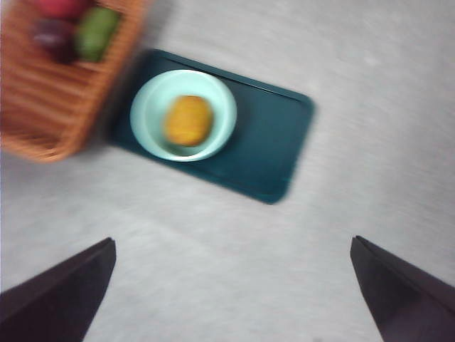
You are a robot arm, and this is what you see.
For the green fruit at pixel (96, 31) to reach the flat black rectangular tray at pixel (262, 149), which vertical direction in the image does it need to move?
down

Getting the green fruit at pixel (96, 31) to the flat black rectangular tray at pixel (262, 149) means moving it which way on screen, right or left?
right

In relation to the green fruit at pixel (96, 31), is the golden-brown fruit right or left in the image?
right

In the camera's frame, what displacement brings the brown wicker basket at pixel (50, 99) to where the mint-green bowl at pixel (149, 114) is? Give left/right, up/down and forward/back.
right: 15.8 centimetres, down: 3.2 centimetres and back: 5.9 centimetres

